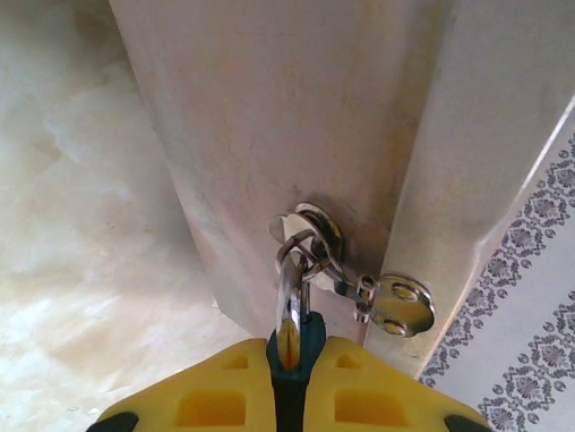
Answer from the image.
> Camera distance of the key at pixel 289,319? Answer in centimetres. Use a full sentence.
Along the camera's viewing axis, the key at pixel 289,319 is 8.2 centimeters out.
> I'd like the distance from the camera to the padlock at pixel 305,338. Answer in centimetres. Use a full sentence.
The padlock at pixel 305,338 lies at roughly 8.5 centimeters from the camera.
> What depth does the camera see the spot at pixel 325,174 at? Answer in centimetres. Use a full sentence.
The depth of the spot at pixel 325,174 is 8.0 centimeters.
